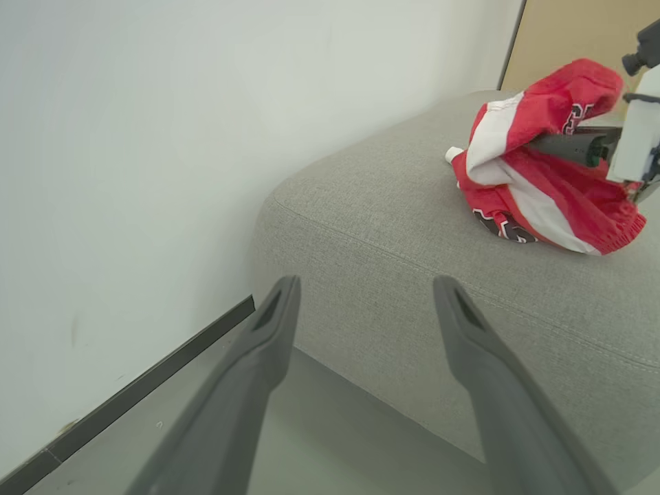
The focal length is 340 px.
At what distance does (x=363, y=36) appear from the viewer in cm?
61.4

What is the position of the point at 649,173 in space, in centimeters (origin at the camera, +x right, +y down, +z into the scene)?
(23.1, -5.4, 21.1)

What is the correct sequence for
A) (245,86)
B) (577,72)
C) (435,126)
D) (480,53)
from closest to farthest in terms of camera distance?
(577,72)
(245,86)
(435,126)
(480,53)

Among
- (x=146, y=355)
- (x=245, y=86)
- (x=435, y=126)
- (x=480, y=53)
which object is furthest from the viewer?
(x=480, y=53)

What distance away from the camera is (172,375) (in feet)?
1.966

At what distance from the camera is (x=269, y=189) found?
0.606 meters

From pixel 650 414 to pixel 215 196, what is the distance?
1.843ft

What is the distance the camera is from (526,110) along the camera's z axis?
0.276 metres

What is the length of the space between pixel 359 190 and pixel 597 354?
0.975ft

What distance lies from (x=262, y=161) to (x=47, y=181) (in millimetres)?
281

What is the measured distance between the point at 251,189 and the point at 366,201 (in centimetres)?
24.4

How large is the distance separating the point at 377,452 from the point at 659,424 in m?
0.362

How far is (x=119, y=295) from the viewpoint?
1.538 ft

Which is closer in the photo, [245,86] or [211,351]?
[245,86]

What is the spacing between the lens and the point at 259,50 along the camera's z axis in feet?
1.531

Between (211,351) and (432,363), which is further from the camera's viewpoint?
(211,351)

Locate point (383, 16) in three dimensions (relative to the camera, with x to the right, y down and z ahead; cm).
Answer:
(10.3, -45.1, 63.2)

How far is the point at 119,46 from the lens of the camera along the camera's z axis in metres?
0.346

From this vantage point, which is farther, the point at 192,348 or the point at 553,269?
the point at 192,348

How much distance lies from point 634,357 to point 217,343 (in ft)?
2.026

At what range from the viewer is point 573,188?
0.285m

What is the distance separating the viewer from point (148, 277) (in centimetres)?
49.3

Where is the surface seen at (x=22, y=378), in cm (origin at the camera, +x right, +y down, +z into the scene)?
(-35.0, 14.9, 41.1)
